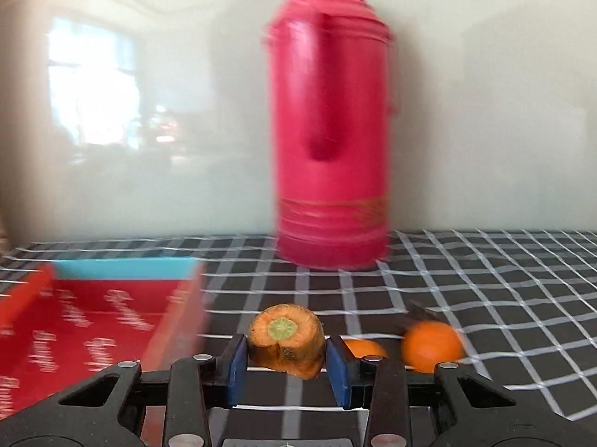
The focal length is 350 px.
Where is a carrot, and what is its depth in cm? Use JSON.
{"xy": [287, 345], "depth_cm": 12.8}
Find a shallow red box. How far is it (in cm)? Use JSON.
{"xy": [57, 333], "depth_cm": 26.5}
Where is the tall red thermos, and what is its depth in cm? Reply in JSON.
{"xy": [330, 126], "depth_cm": 31.7}
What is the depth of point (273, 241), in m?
0.462
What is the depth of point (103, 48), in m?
0.422
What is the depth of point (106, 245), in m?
0.485
